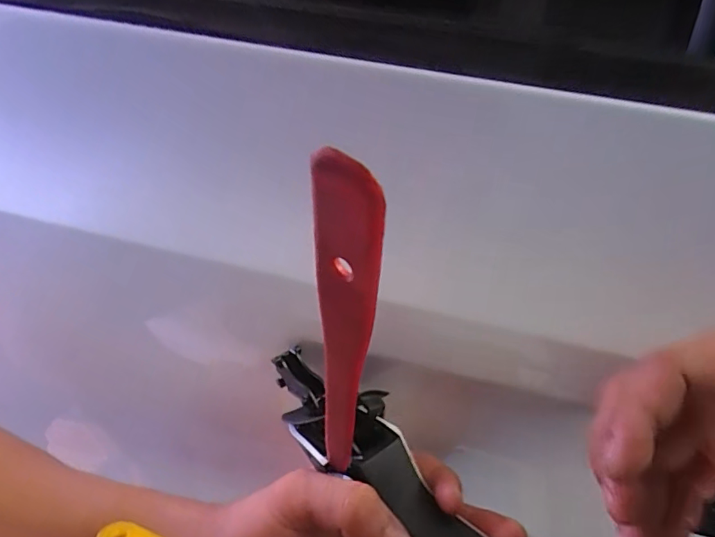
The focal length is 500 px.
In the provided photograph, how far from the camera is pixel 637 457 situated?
16.5 cm

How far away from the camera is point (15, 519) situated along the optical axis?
0.260 meters

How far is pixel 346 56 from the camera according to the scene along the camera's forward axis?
0.248 meters

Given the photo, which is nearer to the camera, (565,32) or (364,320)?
(364,320)

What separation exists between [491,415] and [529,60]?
0.623ft

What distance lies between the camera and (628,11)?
0.814 ft

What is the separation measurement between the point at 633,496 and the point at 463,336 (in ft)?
0.344

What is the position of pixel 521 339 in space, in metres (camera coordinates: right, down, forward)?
(0.083, 0.036, 0.254)

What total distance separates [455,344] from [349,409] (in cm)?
9.1

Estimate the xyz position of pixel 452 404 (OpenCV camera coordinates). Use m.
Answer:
(0.053, 0.077, 0.283)

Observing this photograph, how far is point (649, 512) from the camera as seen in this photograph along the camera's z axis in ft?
0.591

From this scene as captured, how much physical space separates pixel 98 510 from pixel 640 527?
0.258 m

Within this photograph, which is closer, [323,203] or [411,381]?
[323,203]

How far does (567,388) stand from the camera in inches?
9.94

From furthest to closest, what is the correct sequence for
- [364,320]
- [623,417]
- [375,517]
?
[375,517] > [623,417] > [364,320]

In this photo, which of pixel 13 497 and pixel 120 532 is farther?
pixel 13 497

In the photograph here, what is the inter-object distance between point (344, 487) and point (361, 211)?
0.531 feet

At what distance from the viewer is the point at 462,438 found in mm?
297

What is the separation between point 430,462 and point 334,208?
19.1 cm

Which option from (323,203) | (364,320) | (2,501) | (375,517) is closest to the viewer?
(323,203)

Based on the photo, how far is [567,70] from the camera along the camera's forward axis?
291mm

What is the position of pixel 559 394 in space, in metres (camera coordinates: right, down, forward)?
(0.103, 0.064, 0.255)

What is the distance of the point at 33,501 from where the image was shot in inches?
10.47
